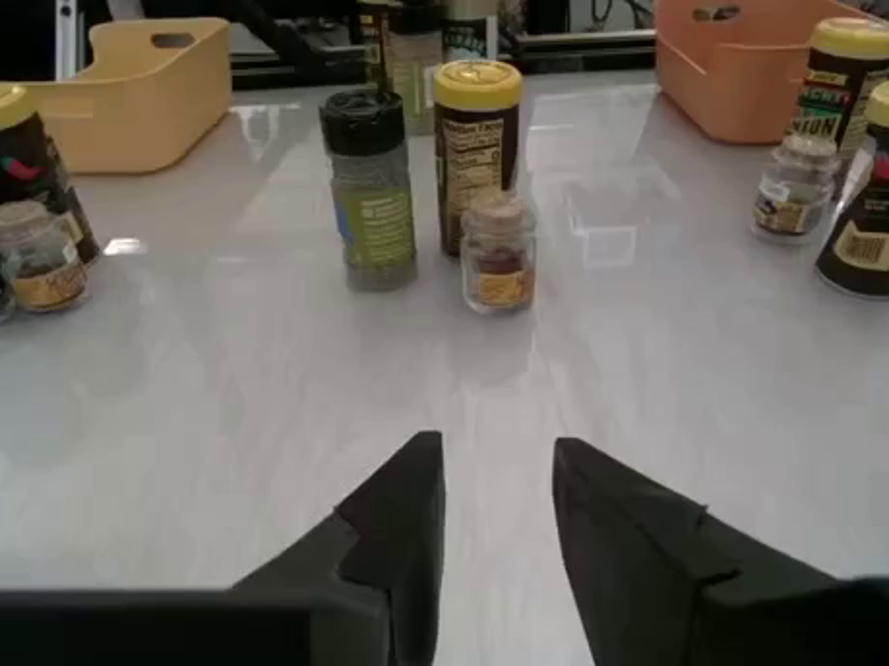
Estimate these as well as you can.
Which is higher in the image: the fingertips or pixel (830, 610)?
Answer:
In the image, the fingertips appear higher than pixel (830, 610).
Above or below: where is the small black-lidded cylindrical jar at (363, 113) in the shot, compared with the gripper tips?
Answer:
In the shot, the small black-lidded cylindrical jar at (363, 113) is above the gripper tips.
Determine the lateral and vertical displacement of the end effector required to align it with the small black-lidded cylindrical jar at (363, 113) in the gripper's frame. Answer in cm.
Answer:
Move 5.3 cm left and 5.8 cm up.
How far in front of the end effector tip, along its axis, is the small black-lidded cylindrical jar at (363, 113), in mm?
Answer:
About 249 mm.
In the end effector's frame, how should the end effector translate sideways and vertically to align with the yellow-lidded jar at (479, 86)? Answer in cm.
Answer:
Shift 0.8 cm right and 7.2 cm up.
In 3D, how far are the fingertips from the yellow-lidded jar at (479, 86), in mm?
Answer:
That's about 282 mm.
